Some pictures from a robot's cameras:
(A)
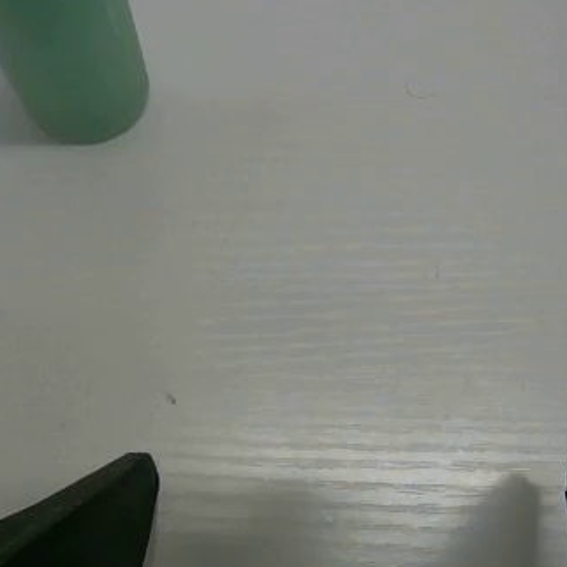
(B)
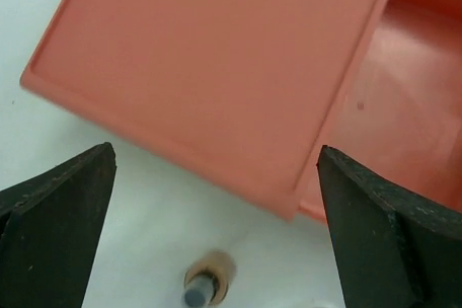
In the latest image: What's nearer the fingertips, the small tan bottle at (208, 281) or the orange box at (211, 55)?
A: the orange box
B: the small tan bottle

A: the orange box

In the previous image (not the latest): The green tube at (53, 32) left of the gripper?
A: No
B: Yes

B: Yes

